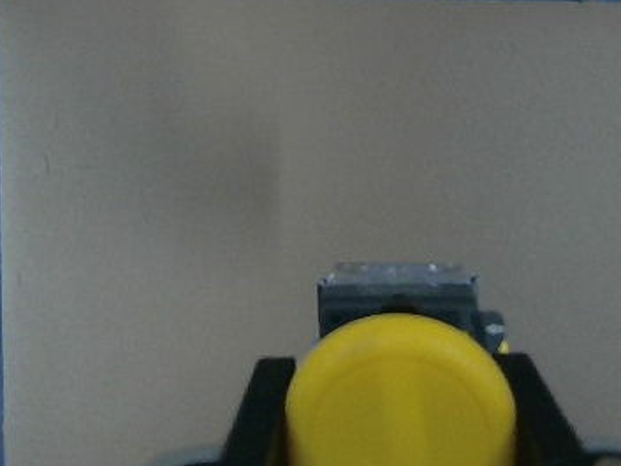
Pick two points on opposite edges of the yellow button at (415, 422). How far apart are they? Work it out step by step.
Physical size ~ 3.8 cm
Endpoints: (287, 422), (514, 422)
Size in pixels = 514 - 287 = 227 px
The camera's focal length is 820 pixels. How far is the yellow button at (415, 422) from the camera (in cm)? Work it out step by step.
Distance = focal length * physical size / size in pixels = 820 * 3.8 / 227 = 13.7 cm
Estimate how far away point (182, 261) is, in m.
0.27
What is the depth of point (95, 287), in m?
0.27
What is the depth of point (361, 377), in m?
0.14
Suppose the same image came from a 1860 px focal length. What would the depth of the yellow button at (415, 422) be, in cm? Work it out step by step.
Distance = focal length * physical size / size in pixels = 1860 * 3.8 / 227 = 31.1 cm
